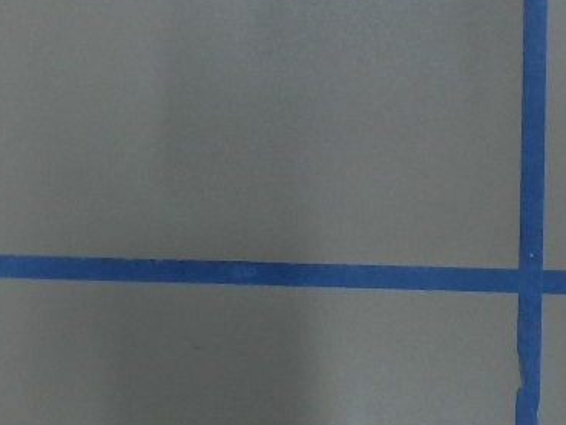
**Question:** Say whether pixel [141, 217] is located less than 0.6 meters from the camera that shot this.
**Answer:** yes

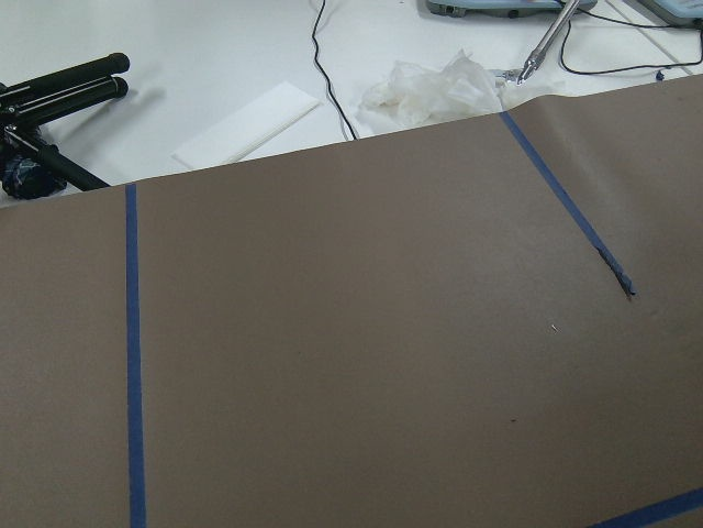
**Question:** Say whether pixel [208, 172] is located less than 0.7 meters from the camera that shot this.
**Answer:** yes

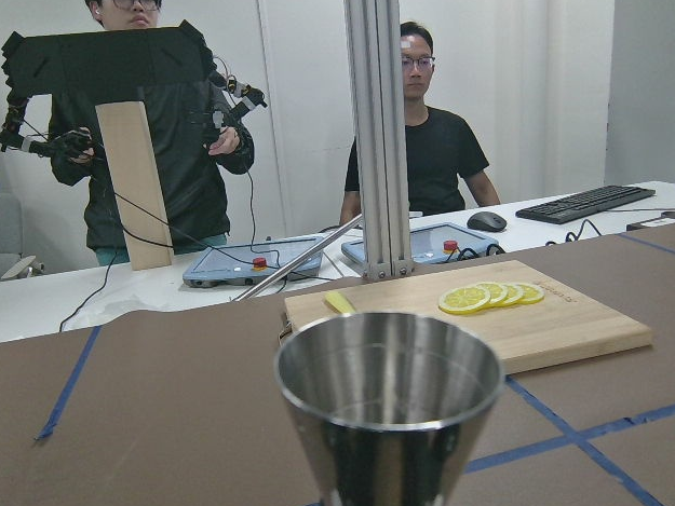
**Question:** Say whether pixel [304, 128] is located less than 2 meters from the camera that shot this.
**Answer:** no

